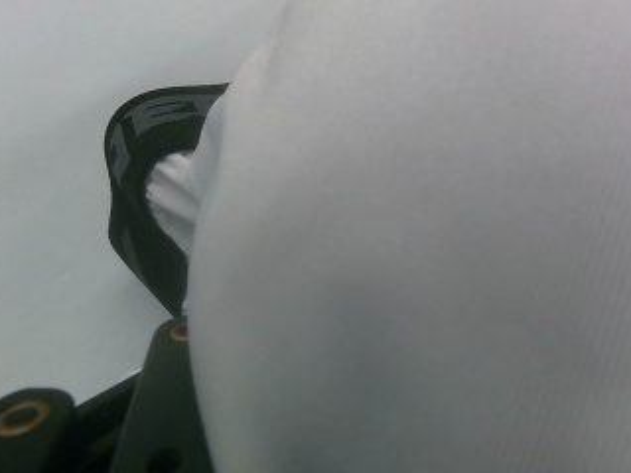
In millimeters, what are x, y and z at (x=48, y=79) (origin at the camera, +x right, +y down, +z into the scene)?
(-115, -67, 173)

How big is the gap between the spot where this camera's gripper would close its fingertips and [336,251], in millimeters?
49

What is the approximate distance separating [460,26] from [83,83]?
172mm

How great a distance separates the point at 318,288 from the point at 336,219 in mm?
11

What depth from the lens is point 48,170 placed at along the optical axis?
159 mm

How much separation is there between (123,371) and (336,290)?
0.368 ft

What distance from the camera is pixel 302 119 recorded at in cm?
7.1

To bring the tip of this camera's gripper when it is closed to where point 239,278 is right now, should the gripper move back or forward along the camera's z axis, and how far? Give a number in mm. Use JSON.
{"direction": "back", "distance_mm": 42}

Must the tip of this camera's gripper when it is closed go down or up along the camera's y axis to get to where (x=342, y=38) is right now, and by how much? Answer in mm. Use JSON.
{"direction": "up", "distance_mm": 40}

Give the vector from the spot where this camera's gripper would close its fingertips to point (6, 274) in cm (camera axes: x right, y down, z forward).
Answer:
(-10.8, 0.6, 2.7)

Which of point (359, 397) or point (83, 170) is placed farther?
point (83, 170)

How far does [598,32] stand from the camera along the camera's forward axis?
2.32 inches

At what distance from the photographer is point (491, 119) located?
6.0cm

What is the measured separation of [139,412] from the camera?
62 mm

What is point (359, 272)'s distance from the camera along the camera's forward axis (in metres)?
0.064

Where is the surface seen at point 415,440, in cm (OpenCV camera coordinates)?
(1.4, 2.9, 6.2)

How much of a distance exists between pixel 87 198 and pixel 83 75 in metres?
0.060

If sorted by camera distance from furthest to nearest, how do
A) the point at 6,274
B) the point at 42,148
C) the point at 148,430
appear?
the point at 42,148, the point at 6,274, the point at 148,430

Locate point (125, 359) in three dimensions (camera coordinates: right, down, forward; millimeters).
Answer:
(-67, 43, 145)

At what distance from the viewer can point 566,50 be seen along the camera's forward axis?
0.060m

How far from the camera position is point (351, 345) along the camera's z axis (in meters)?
0.064

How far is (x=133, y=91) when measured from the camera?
18.6 cm

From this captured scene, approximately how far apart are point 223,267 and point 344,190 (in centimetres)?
2.6

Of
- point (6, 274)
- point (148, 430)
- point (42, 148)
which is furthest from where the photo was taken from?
point (42, 148)

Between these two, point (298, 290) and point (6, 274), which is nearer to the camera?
point (298, 290)
